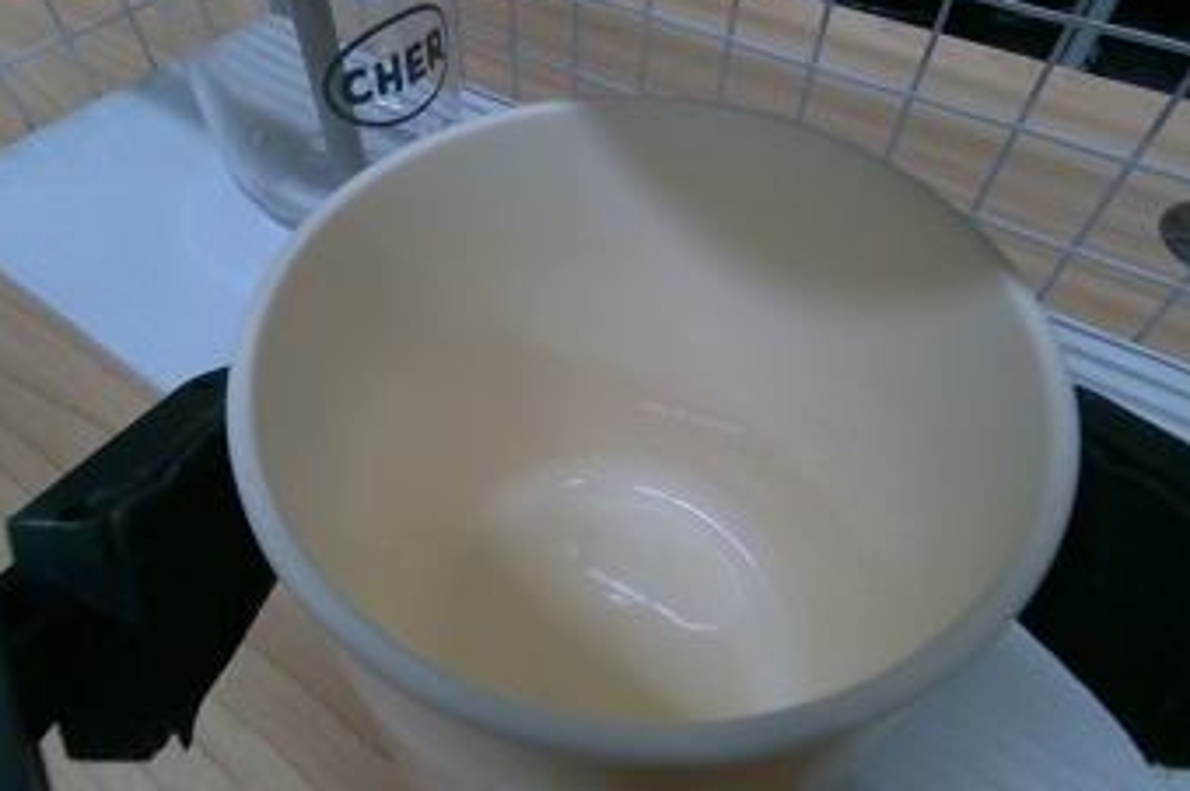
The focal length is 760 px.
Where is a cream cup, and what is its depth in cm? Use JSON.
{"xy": [645, 460], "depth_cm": 14.7}
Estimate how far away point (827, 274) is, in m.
0.10
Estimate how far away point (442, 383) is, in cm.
11.8
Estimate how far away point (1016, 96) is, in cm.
29.4
